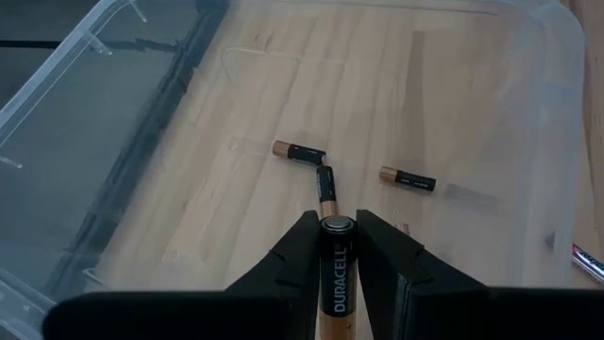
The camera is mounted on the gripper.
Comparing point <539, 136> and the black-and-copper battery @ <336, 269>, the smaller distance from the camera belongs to the black-and-copper battery @ <336, 269>.
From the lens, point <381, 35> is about 32.9 centimeters away.
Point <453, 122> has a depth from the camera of 26.5 centimeters.
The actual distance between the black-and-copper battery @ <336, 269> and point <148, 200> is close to 26.3 centimeters.
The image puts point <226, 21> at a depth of 40.3 centimeters.
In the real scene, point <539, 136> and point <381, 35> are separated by 18.1 centimeters, point to point.
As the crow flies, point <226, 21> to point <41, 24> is 286.9 centimeters.
